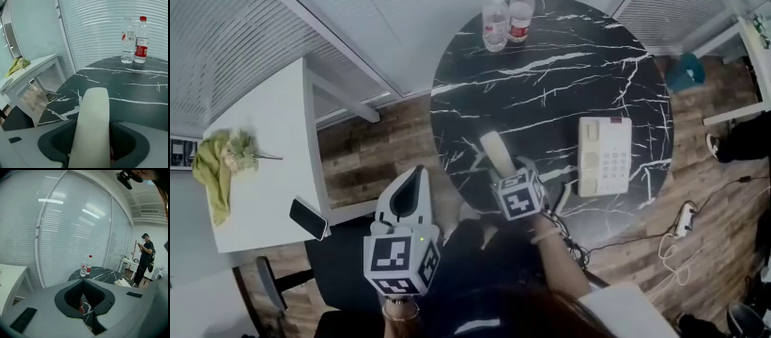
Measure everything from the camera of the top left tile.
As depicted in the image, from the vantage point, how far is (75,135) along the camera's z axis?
0.312 ft

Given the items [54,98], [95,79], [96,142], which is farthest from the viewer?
[95,79]

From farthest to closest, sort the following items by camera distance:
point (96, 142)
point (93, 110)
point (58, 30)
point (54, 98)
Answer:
point (58, 30) → point (54, 98) → point (93, 110) → point (96, 142)

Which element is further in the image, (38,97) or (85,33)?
(38,97)

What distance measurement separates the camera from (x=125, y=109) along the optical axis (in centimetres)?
12.1

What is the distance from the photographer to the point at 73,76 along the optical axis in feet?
0.93

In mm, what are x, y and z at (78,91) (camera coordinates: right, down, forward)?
(-15, 21, 200)

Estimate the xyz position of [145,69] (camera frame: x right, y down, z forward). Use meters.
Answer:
(0.254, -0.062, 0.218)

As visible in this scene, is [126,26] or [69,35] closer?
[126,26]

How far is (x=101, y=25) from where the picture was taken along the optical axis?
0.40m

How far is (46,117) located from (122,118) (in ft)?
0.55

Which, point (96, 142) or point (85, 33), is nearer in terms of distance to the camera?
point (96, 142)

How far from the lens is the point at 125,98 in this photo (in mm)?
143

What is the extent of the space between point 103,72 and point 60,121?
0.715ft

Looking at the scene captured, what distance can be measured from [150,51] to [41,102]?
5.899 ft

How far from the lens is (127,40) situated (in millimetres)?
230

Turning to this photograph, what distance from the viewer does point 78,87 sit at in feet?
0.70

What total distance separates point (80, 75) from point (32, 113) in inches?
21.14

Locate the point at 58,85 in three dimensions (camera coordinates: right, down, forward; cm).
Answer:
(-41.6, 2.0, 107.7)

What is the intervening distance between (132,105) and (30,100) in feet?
6.60

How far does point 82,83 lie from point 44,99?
146.0cm

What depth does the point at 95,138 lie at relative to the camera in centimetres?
8.5

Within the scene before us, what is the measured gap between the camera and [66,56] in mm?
683
